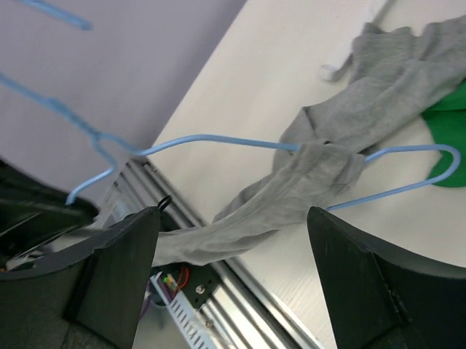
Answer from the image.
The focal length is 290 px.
Operator: Would the green garment at (445, 118) get closer to the centre if the camera's view shifted left?
a) yes b) no
Robot: b) no
Operator: Which side of the image, right or left, is farther from the green garment at (445, 118)?
a) left b) right
Robot: a) left
